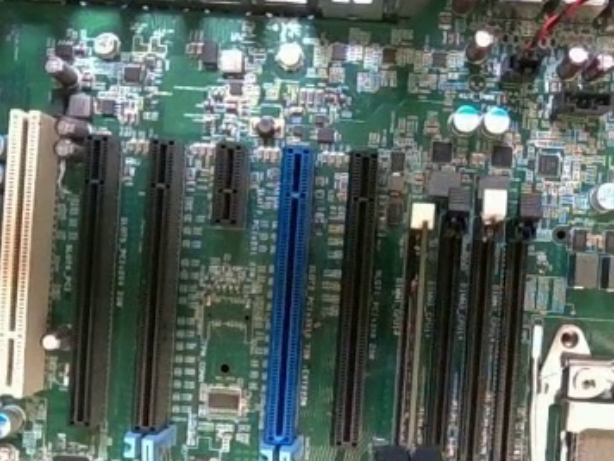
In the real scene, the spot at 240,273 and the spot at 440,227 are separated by 6.4 cm, point to point.
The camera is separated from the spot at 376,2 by 20.1 cm.
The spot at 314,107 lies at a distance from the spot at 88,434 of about 12.6 cm.
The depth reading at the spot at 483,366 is 20.3 cm.
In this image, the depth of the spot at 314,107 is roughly 21.7 cm.
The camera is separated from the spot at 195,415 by 21.4 cm.
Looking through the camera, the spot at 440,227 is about 20.6 cm away.
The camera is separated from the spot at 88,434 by 21.7 cm.
